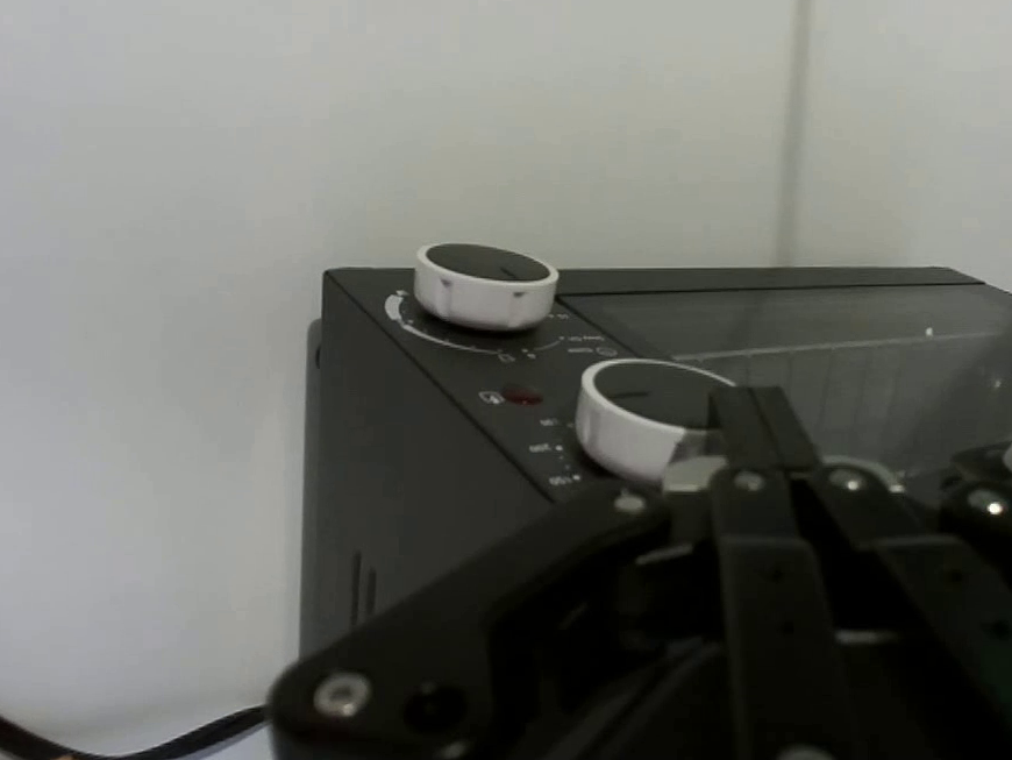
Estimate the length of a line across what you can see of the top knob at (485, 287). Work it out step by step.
Physical span ~ 3.9 cm
Edges: (414, 274), (553, 301)
Apparent span = sqrt((553 - 414)**2 + (301 - 274)**2) = 142 px
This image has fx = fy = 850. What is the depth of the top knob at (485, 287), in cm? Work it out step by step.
Depth = focal length * physical span / apparent span = 850 * 3.9 / 142 = 23.3 cm
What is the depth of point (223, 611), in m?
0.297
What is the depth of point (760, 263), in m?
0.408
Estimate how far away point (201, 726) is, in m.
0.303
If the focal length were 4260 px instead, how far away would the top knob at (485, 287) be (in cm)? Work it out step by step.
Depth = focal length * physical span / apparent span = 4260 * 3.9 / 142 = 117.0 cm
